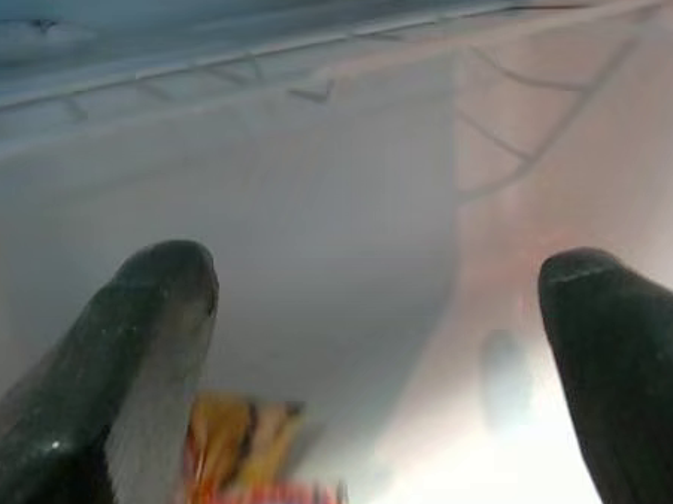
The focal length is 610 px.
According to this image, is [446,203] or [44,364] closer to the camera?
[44,364]

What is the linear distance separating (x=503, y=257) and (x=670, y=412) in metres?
0.350

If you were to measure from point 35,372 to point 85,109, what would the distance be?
0.624ft

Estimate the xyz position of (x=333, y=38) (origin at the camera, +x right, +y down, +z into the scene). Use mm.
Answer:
(-2, -109, 300)

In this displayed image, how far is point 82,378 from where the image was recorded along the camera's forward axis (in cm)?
6.2

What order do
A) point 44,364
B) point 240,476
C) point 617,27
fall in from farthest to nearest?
point 617,27, point 240,476, point 44,364

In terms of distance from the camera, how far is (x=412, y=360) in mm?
350

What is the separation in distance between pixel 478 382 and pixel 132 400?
289mm

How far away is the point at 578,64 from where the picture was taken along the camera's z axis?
334mm

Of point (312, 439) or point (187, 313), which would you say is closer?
point (187, 313)

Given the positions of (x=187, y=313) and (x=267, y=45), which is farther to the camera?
(x=267, y=45)

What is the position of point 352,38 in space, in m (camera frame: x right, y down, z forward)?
(0.008, -0.109, 0.301)

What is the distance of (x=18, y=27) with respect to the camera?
0.304 m

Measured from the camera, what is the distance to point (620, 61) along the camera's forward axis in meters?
0.314

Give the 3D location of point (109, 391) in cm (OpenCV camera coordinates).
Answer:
(-2.3, 1.4, 6.1)

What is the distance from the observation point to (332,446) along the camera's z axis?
11.81 inches

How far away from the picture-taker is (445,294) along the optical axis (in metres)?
0.391

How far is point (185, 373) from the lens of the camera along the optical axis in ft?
0.275

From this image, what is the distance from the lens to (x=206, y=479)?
23.1 cm

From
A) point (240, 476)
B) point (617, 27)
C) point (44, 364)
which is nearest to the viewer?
point (44, 364)

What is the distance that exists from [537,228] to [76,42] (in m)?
0.309

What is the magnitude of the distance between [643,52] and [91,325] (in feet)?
1.041

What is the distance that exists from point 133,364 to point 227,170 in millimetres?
237
